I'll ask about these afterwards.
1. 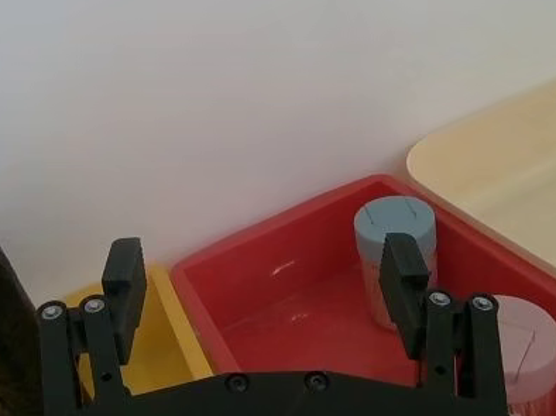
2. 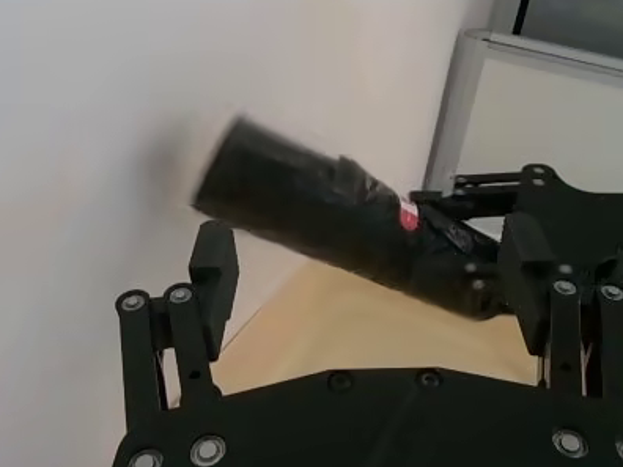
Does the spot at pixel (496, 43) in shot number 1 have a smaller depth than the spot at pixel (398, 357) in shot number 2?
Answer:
Yep
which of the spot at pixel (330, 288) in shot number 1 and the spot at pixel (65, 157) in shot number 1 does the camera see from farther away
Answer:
The spot at pixel (330, 288) in shot number 1
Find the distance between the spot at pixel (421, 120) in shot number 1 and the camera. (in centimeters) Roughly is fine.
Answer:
45 centimeters
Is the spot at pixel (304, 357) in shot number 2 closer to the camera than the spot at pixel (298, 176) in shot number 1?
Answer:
Nope
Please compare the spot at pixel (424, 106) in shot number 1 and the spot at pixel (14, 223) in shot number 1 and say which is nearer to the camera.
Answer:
The spot at pixel (14, 223) in shot number 1
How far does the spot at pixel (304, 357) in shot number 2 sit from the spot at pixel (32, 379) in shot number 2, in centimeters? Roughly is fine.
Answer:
34 centimeters
